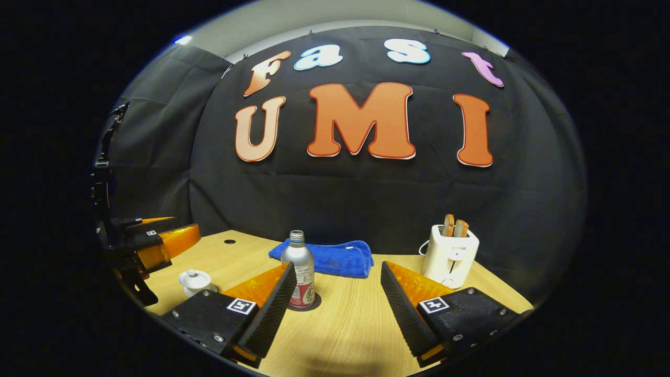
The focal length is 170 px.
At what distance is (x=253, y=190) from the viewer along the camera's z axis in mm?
665

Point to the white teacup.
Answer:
(194, 281)

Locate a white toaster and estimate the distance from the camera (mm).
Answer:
[450, 255], 286 mm

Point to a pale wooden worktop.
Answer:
(345, 324)

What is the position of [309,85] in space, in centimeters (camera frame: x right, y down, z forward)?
(-11.2, -50.7, 57.1)

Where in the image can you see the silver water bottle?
[298, 269]

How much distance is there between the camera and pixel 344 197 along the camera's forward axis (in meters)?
0.591

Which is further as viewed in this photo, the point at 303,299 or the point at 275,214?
the point at 275,214

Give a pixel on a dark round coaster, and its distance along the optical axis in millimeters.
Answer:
(313,305), 295 millimeters

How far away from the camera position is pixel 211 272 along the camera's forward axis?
0.340 meters

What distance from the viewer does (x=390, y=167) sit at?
536mm

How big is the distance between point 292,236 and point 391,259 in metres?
0.442

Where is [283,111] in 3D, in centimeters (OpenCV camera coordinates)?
(-21.9, -38.0, 60.6)

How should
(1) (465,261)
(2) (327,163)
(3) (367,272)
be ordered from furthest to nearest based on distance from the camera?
(2) (327,163) → (3) (367,272) → (1) (465,261)

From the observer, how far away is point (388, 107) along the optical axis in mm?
505

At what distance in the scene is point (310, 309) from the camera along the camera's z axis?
281 millimetres

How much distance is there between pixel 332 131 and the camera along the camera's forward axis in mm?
563

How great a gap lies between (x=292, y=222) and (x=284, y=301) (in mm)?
563

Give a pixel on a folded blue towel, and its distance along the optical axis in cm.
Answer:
(335,257), 51.9 cm

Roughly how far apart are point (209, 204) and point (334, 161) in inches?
28.20

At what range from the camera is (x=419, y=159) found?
0.504 m

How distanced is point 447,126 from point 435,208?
13.02 inches

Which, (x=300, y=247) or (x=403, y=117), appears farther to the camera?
(x=403, y=117)
